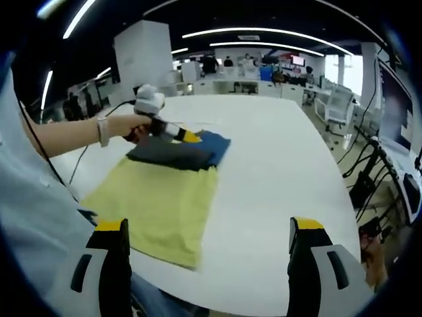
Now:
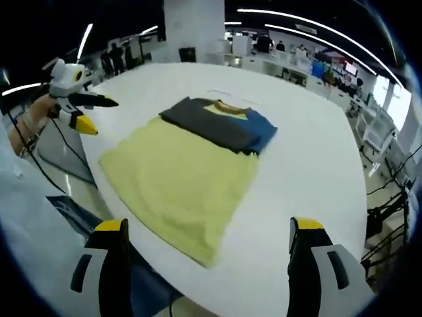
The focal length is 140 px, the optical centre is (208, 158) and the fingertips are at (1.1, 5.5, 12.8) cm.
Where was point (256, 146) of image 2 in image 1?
[212, 160]
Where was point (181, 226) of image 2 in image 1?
[163, 240]
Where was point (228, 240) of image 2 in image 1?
[206, 243]
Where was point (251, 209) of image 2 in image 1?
[220, 212]
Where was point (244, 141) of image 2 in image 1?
[201, 159]
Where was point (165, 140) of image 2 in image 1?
[135, 176]
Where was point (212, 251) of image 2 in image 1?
[195, 255]
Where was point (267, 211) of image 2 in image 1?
[235, 211]
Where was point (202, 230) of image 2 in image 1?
[182, 240]
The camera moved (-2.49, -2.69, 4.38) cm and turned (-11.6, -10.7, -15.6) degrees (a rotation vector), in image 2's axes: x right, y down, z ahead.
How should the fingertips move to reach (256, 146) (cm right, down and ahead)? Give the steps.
In image 1: (212, 160)
Lens distortion: too large to triangulate
Depth by eye: about 31.0 cm
Right of the camera: about 11.1 cm
Down from the camera: about -2.9 cm
Offset = (right, down, depth) - fingertips = (11.1, -2.9, 31.0) - (1.1, 5.5, 12.8) = (10.0, -8.4, 18.2) cm
Is that point where the fingertips would close? no
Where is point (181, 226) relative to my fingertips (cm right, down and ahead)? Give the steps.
In image 1: (163, 240)
Lens distortion: too large to triangulate
Depth by eye: about 19.9 cm
Right of the camera: about -4.2 cm
Down from the camera: about 10.6 cm
Offset = (right, down, depth) - fingertips = (-4.2, 10.6, 19.9) - (1.1, 5.5, 12.8) = (-5.3, 5.1, 7.1) cm
Is that point where the fingertips would close? no
